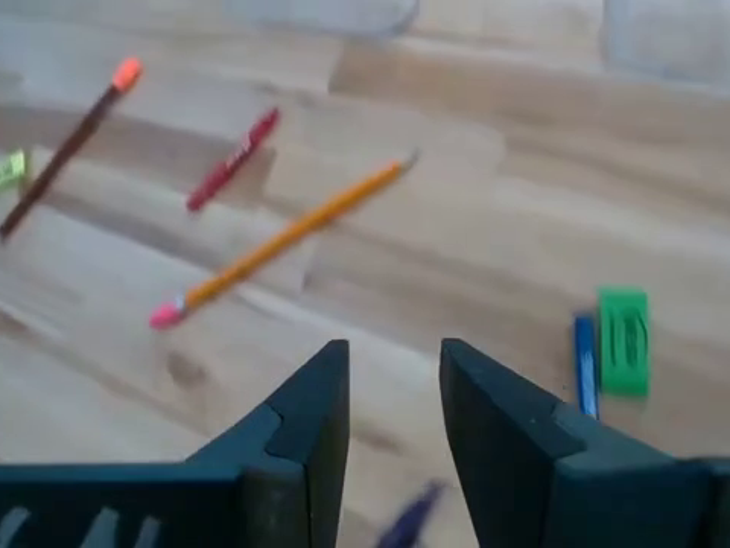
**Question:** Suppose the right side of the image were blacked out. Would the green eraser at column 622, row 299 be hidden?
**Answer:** yes

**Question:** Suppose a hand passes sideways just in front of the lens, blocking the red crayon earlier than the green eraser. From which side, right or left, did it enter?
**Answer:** left

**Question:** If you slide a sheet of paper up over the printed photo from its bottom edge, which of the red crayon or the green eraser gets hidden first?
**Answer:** the green eraser

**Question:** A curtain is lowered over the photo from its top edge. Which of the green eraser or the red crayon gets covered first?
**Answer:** the red crayon

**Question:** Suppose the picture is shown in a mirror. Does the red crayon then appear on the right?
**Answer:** yes

